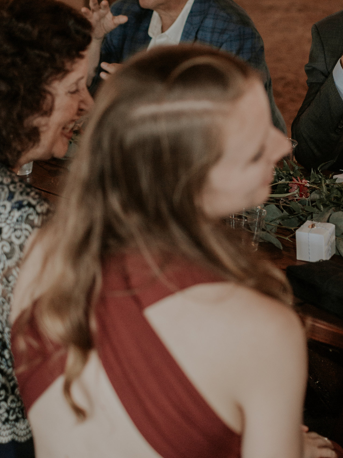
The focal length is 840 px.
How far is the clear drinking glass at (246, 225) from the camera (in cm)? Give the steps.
Endpoints: (255, 207), (254, 250)
True size ≈ 9.7 cm
Size in pixels = √((255 - 254)² + (250 - 207)²) = 43 px
Distance from the camera = focal length · true size / size in pixels = 840 · 9.7 / 43 = 189.5 cm
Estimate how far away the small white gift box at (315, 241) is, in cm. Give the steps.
Endpoints: (313, 221), (313, 262)
True size ≈ 8.6 cm
Size in pixels = 262 - 221 = 41 px
Distance from the camera = focal length · true size / size in pixels = 840 · 8.6 / 41 = 176.2 cm
